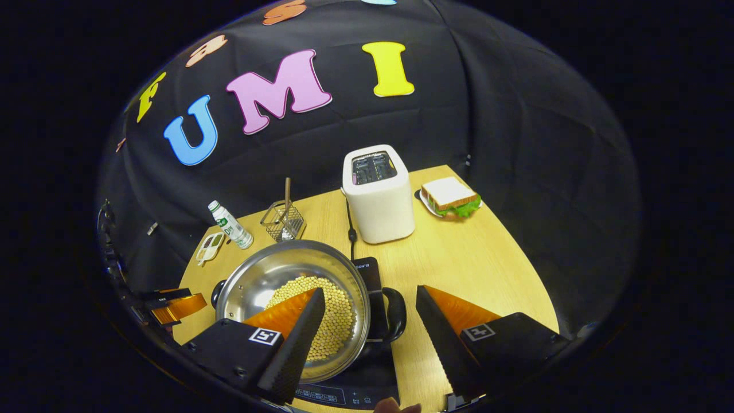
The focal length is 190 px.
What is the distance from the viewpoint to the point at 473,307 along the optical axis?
92 millimetres

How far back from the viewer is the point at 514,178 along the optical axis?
628 mm

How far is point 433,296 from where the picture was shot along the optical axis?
118 millimetres

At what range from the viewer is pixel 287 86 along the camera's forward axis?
1.652ft

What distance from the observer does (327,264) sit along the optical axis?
0.910ft

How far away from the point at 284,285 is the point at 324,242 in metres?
0.189

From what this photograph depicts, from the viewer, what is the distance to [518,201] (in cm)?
64.3

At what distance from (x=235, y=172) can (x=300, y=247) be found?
2.164ft

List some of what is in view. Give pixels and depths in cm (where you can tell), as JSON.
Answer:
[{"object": "white toaster", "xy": [378, 192], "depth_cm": 31.6}, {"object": "plate", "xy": [426, 204], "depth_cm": 45.4}, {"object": "pot", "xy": [258, 272], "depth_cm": 28.9}, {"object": "cooktop", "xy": [344, 393]}]

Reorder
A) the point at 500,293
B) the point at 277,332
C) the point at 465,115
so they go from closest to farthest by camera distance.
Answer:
the point at 277,332 → the point at 500,293 → the point at 465,115

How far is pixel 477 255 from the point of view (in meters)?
0.311

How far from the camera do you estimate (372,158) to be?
44.6 centimetres

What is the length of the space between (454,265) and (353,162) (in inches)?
13.67

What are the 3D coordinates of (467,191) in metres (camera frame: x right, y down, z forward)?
(0.236, -0.052, 0.391)

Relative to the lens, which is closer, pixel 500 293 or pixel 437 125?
pixel 500 293

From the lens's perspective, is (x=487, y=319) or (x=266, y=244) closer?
(x=487, y=319)

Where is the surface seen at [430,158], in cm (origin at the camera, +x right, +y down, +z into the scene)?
(30.7, -28.6, 82.5)

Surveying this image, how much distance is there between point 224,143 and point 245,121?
147mm
